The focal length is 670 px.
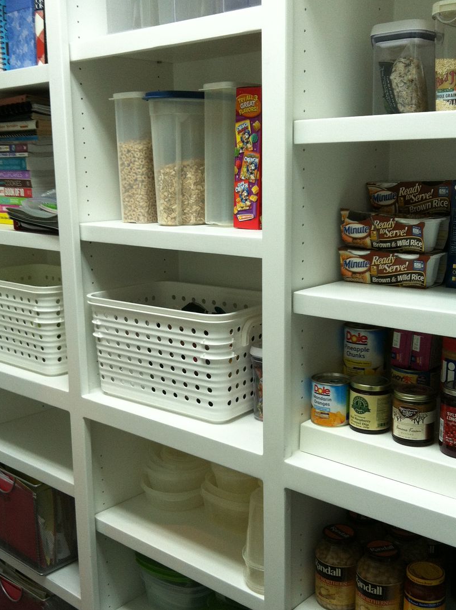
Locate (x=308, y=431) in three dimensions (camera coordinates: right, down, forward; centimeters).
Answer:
(15, 23, 125)

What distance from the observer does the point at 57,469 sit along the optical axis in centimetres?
184

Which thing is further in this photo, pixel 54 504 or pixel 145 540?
pixel 54 504

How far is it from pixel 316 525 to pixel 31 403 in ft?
4.12

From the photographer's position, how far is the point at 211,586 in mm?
1445

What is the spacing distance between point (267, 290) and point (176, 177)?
39cm

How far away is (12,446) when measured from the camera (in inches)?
79.2

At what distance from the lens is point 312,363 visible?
50.7 inches

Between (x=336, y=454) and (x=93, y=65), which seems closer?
(x=336, y=454)

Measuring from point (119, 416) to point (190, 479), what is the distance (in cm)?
31

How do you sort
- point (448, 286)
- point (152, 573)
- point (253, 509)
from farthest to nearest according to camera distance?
point (152, 573) > point (253, 509) > point (448, 286)

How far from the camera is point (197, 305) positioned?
1629 mm

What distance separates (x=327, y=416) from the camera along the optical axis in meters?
1.24

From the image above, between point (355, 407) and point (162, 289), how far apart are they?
0.73 meters

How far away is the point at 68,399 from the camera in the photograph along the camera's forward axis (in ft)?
5.46

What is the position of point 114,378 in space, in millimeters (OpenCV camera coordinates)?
(-266, 174, 1583)

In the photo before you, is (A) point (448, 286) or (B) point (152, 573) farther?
(B) point (152, 573)

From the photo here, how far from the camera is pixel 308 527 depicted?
133 cm

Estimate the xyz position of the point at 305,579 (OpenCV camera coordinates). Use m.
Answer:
(0.15, 0.54, 1.33)

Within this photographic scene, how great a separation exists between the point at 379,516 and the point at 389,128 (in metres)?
0.62

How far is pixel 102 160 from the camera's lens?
1.61m

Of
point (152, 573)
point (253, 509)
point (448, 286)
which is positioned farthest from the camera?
point (152, 573)

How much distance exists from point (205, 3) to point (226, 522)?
3.81ft
